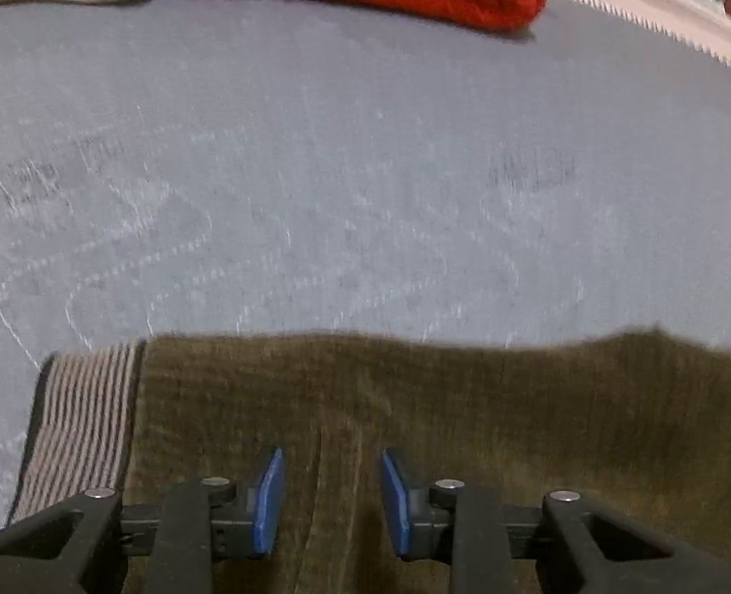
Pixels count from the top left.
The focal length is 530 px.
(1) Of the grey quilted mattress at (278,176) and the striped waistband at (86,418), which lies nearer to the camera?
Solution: striped waistband
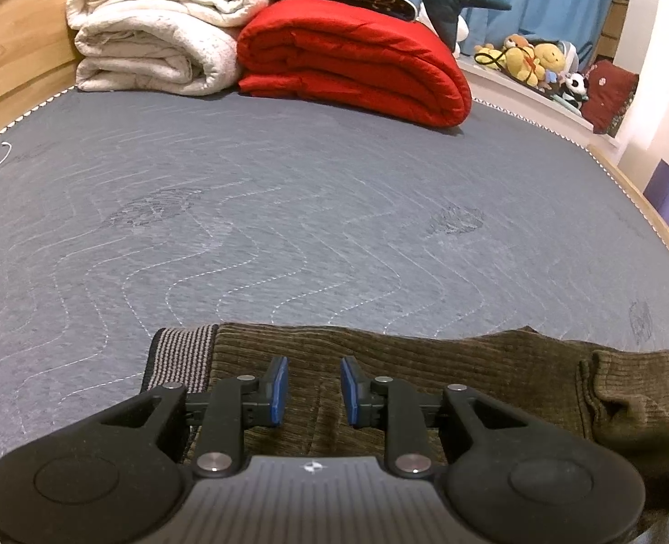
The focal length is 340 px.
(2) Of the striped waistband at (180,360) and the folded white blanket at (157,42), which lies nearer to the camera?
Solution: striped waistband
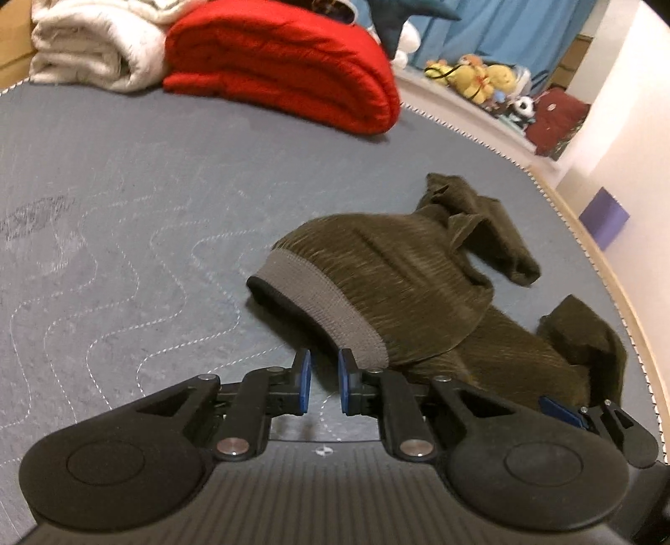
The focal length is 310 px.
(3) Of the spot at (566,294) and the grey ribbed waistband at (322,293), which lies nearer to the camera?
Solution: grey ribbed waistband at (322,293)
